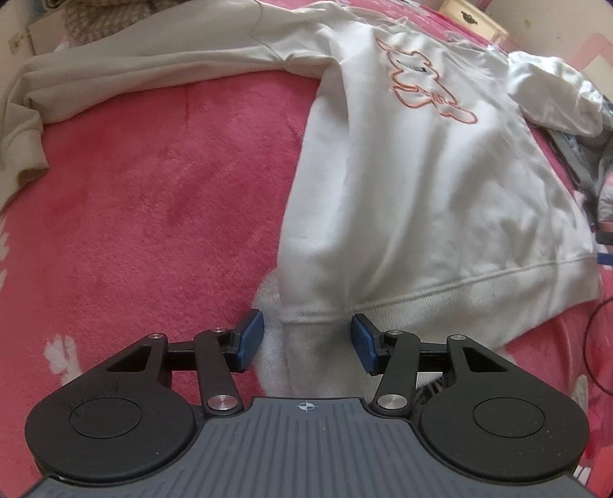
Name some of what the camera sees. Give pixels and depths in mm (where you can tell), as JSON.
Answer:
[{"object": "dark cable", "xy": [584, 344]}, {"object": "pink blanket", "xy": [153, 199], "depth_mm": 160}, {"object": "white sweatshirt", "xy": [413, 179], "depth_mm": 213}]

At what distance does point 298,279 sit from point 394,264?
65 millimetres

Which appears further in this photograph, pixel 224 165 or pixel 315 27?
pixel 315 27

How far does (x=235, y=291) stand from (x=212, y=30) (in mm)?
272

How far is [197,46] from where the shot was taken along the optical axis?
21.7cm

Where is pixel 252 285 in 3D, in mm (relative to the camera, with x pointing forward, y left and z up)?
(155, 31, -19)

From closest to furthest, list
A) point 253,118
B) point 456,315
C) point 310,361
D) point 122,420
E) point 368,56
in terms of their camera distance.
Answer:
point 122,420
point 310,361
point 456,315
point 253,118
point 368,56

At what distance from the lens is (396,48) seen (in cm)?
35.2

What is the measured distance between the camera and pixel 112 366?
6.7cm

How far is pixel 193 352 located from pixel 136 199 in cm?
12.0

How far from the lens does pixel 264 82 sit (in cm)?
23.0

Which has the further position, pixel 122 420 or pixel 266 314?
pixel 266 314

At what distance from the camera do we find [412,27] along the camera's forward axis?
0.430 meters

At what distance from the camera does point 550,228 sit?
0.872ft

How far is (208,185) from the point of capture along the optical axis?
0.173m

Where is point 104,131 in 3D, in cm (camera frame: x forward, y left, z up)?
(17.0, 16.1, 9.4)

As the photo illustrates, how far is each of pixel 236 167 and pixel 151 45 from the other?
0.171m

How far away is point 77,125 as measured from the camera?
0.166 metres
